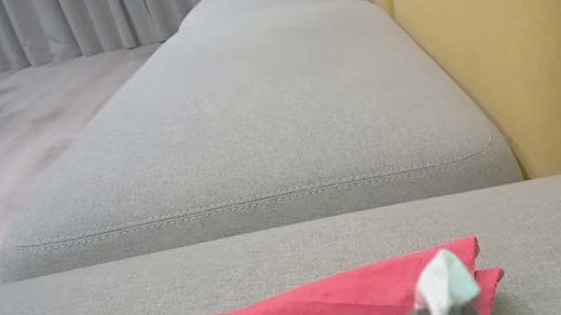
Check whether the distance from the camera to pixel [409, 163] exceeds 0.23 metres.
Yes

